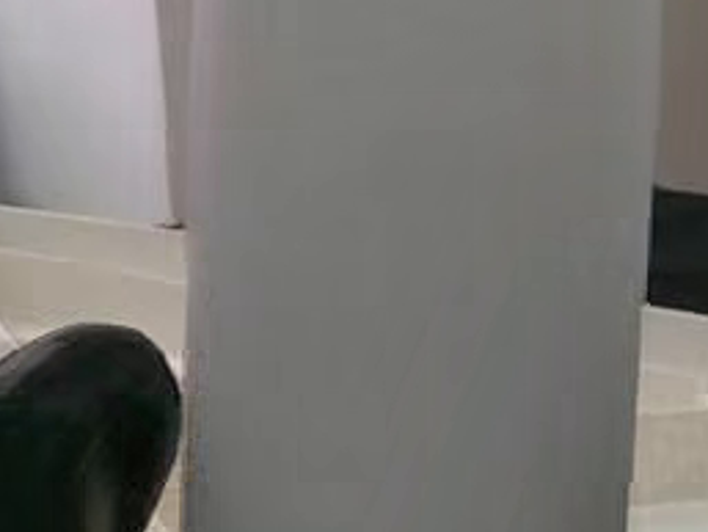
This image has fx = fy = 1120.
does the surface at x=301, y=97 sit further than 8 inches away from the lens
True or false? False
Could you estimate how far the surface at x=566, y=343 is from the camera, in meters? 0.085
